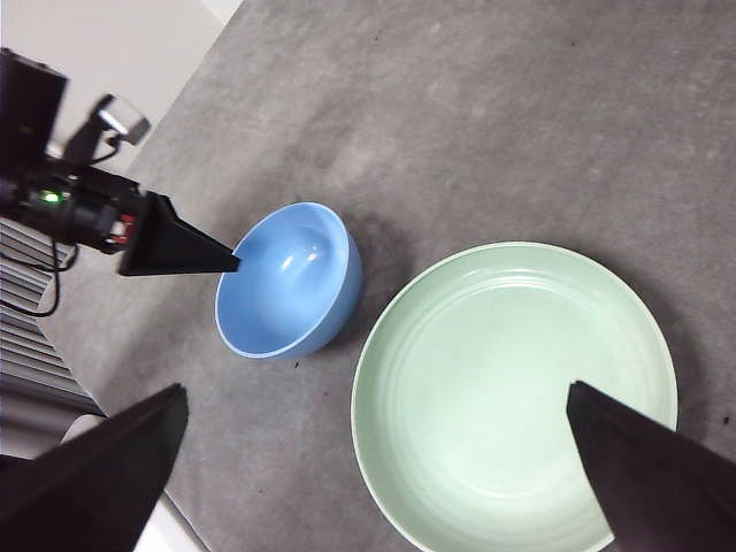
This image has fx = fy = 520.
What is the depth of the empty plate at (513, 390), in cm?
31.3
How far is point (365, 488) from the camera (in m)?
0.359
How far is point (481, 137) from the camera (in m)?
0.436
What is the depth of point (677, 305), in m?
0.305
